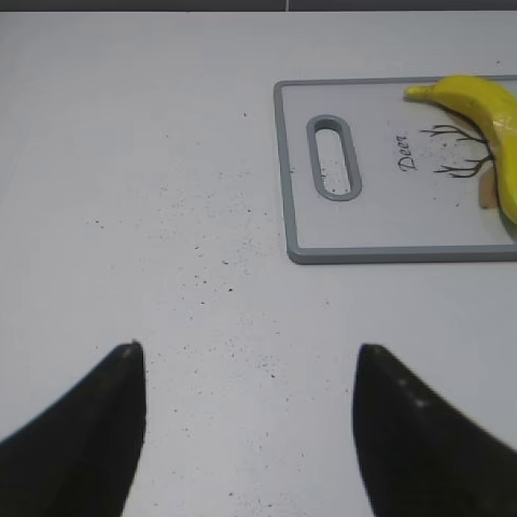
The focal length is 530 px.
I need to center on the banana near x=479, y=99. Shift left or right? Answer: For the banana near x=479, y=99, it's right.
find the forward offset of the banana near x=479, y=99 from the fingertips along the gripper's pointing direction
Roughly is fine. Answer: That'd be 38 cm.
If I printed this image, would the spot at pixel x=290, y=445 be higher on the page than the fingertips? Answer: No.
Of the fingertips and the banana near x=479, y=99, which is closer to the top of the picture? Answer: The banana near x=479, y=99 is nearer the top of the picture than the fingertips.
